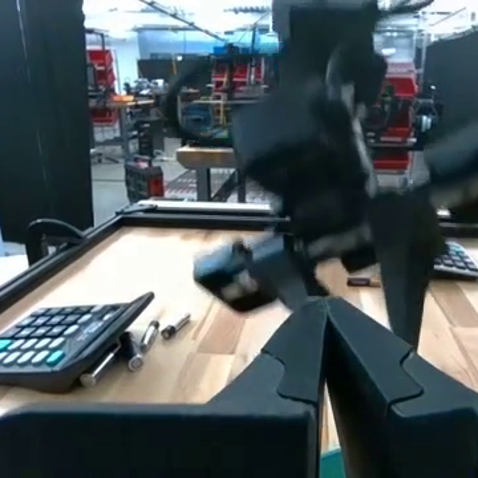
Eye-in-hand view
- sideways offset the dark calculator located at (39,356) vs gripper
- 22.3 cm left
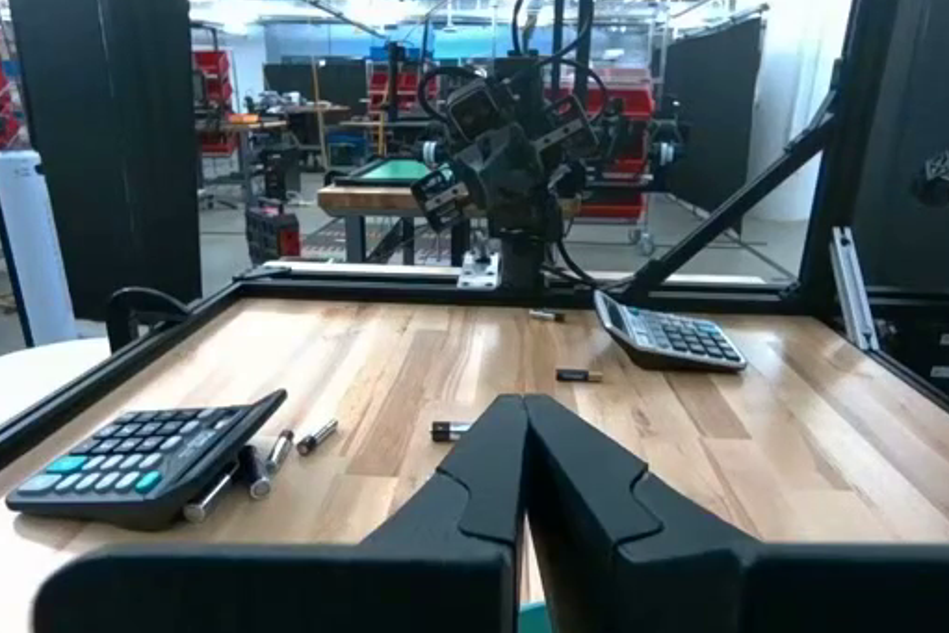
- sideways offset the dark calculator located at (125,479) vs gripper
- 22.4 cm left
